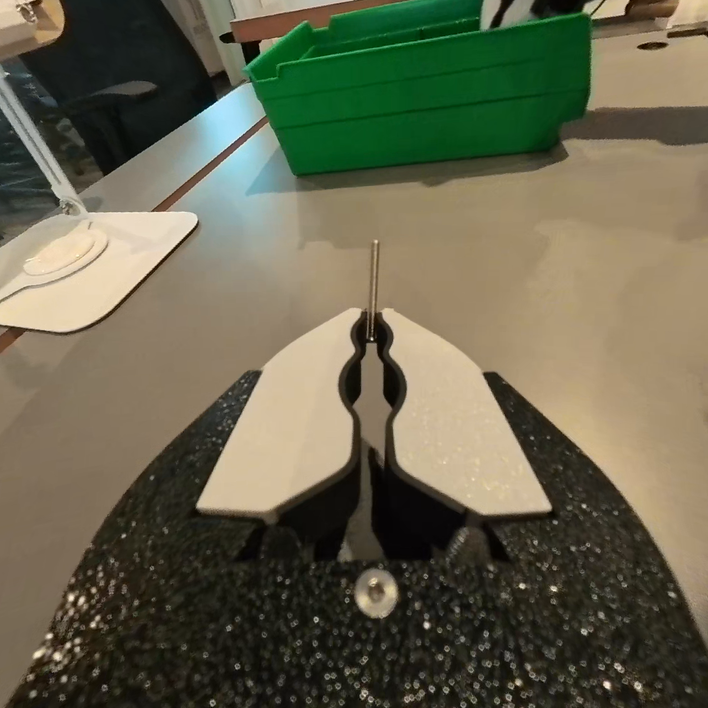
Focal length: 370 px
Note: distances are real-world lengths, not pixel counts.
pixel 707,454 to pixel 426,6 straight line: 0.52 meters
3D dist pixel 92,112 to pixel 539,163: 0.93 meters
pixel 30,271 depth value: 0.35 meters
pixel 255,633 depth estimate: 0.05 meters
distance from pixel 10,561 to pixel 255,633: 0.21 meters
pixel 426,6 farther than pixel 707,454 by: 0.26 meters
